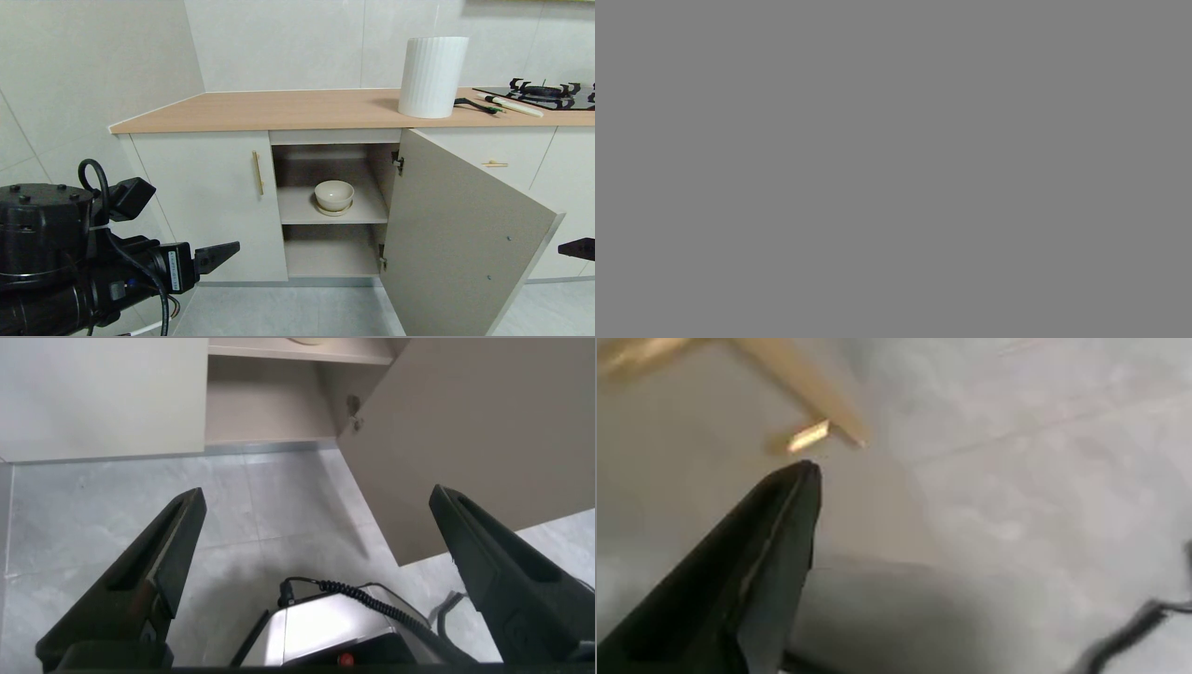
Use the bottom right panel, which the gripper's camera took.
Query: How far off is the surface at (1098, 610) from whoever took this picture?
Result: 74.1 cm
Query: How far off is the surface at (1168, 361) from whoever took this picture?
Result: 76.0 cm
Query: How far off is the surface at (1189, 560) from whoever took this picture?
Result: 72.3 cm
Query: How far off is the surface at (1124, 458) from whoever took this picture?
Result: 75.6 cm
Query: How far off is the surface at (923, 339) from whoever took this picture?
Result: 83.1 cm
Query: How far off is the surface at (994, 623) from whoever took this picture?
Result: 76.8 cm
